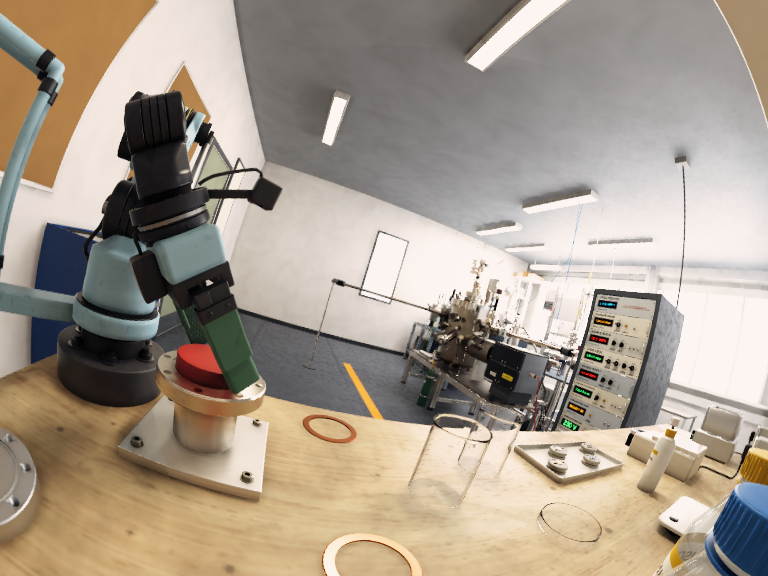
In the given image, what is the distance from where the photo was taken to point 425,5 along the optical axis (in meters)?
1.344

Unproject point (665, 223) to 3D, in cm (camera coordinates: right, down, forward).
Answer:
(340.8, -78.1, 258.0)

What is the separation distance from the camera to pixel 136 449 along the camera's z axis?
0.185 meters

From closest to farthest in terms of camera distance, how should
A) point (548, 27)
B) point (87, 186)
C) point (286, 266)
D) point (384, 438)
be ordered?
point (384, 438) < point (87, 186) < point (548, 27) < point (286, 266)

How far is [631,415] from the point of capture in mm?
1297

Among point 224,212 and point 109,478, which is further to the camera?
point 224,212

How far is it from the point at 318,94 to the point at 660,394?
398.7 cm

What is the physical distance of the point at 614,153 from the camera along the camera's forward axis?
80.15 inches

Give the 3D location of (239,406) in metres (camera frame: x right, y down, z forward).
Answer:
(-0.124, 0.102, 0.233)

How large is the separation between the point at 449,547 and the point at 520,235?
581.3 cm

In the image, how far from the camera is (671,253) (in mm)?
3148

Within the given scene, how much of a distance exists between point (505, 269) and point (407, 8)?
631.4 centimetres

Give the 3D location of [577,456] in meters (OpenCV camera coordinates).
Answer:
(0.399, 0.347, 0.483)

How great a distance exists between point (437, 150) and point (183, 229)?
3.590 m

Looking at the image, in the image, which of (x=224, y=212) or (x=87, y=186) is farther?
(x=224, y=212)

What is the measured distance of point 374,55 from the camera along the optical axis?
1.973 m

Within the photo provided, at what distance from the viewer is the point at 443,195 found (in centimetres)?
471.9

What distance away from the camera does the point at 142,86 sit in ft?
3.617

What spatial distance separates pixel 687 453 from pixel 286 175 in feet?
20.319

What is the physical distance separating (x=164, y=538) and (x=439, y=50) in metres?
2.545

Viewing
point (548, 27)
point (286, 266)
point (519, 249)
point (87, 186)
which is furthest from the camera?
point (519, 249)

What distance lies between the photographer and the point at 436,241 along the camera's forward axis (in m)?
6.378

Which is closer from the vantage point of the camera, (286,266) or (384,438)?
(384,438)
